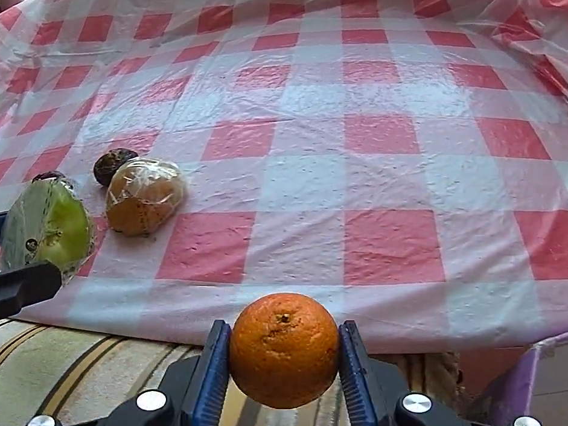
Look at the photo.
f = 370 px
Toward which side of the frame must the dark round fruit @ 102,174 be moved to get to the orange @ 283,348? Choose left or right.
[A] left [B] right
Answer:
B
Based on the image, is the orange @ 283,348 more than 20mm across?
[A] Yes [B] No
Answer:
A
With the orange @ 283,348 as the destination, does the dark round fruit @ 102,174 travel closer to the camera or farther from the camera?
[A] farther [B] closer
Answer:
B
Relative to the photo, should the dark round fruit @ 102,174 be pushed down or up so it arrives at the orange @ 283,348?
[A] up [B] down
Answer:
B
